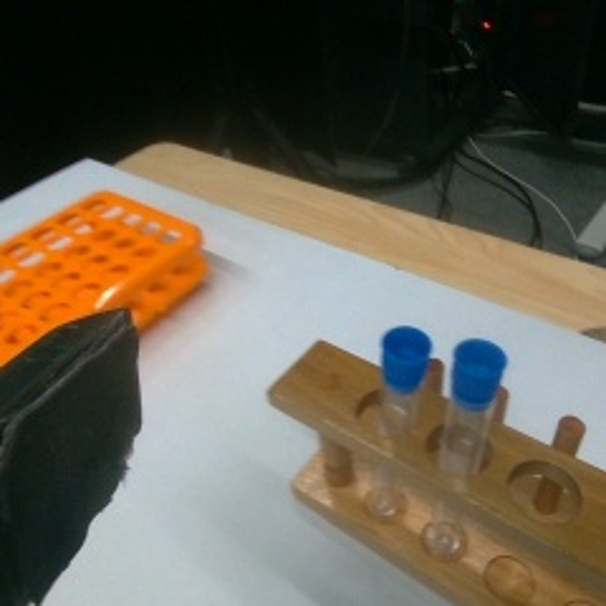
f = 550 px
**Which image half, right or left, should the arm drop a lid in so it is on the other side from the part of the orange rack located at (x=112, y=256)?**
right

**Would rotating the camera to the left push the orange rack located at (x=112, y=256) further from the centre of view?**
no

